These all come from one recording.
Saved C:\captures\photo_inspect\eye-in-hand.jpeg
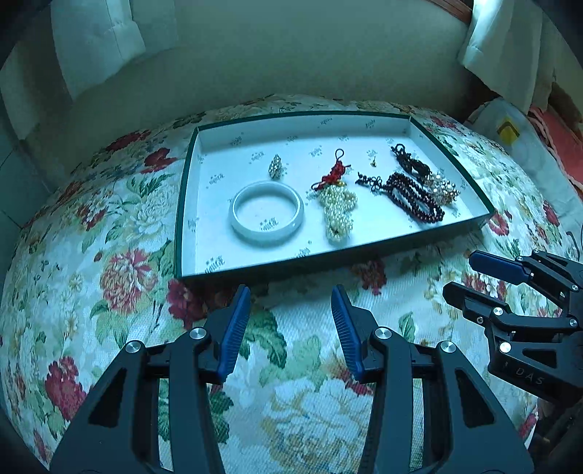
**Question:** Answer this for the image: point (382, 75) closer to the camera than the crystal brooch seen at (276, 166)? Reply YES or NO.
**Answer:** NO.

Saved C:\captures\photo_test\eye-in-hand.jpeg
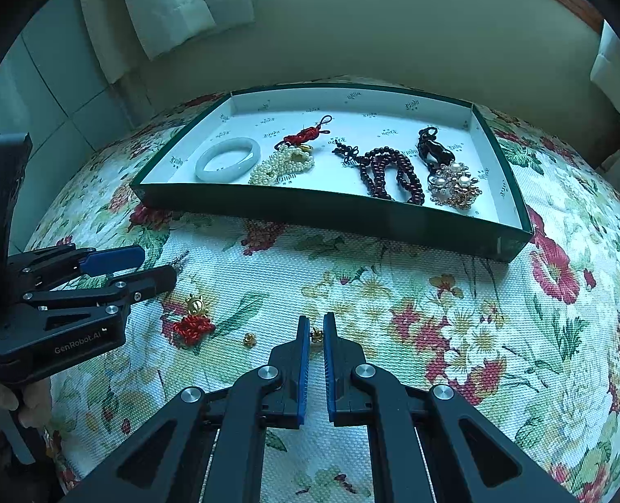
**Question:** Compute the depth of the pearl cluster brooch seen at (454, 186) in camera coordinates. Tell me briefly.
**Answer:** About 16.3 centimetres from the camera.

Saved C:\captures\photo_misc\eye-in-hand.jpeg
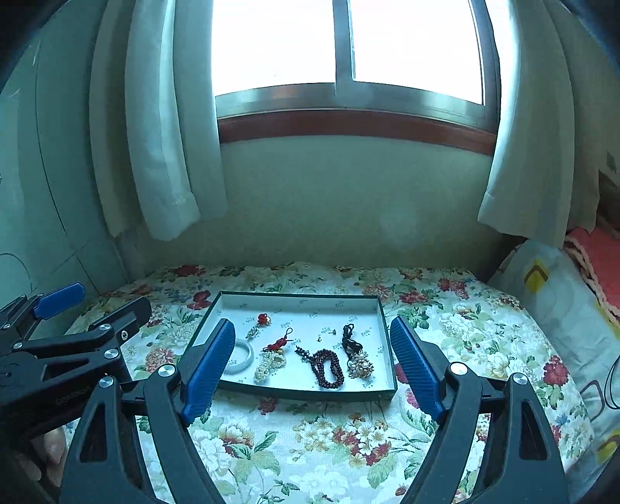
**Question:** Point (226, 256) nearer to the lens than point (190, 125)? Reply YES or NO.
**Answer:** NO.

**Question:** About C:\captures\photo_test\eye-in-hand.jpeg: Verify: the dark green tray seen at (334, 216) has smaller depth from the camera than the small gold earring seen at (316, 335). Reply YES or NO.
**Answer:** NO.

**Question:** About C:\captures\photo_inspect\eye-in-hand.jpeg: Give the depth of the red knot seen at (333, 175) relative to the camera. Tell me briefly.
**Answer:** It's 21.6 centimetres away.

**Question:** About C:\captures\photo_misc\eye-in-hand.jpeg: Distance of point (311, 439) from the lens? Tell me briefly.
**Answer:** Roughly 24.5 centimetres.

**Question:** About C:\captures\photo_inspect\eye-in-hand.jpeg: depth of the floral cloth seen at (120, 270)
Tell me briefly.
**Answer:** 17.0 centimetres, roughly.

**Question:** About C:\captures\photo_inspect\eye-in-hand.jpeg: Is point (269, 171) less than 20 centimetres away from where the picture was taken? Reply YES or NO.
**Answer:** NO.

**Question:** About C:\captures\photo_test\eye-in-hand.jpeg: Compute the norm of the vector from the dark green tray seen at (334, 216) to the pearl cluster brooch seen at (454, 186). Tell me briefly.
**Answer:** The distance is about 9.8 centimetres.

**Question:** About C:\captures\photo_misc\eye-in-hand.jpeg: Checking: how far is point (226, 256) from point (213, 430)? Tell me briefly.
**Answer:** Roughly 54.1 centimetres.

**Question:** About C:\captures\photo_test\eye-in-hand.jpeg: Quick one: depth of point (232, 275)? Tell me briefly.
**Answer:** Point (232, 275) sits about 15.9 centimetres away.

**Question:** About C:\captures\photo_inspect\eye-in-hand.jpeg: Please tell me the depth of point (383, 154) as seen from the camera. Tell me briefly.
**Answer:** 27.6 centimetres from the camera.

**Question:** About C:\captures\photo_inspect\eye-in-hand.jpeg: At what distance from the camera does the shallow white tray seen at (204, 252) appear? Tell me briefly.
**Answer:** It's roughly 18.4 centimetres from the lens.

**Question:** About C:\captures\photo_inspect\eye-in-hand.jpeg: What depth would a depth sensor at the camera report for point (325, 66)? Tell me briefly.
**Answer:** Maybe 41.8 centimetres.

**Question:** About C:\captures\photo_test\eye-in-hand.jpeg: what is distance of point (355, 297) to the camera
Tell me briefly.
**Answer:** Point (355, 297) sits about 14.0 centimetres away.

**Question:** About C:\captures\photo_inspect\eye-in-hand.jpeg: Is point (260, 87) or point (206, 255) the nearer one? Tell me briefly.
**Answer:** I'd say point (206, 255).

